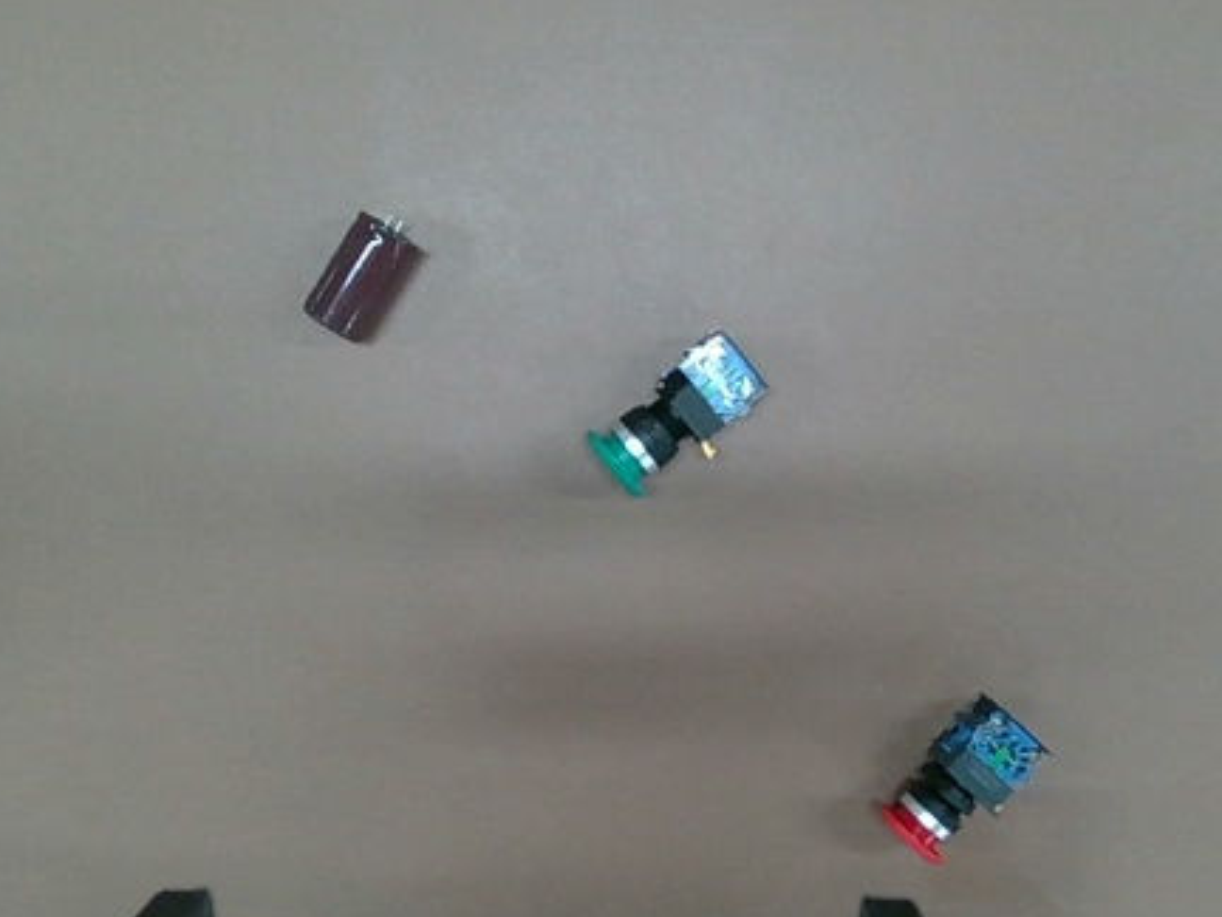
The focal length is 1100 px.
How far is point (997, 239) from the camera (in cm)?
49.4
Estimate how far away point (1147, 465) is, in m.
0.51
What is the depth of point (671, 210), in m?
0.49
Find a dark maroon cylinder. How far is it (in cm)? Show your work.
Pixel: (374, 261)
Endpoints: (333, 328), (398, 222)
Size in pixels = √((398 - 333)² + (328 - 222)²) = 124 px
True size ≈ 5.4 cm
Depth = focal length × true size / size in pixels = 1100 × 5.4 / 124 = 47.9 cm
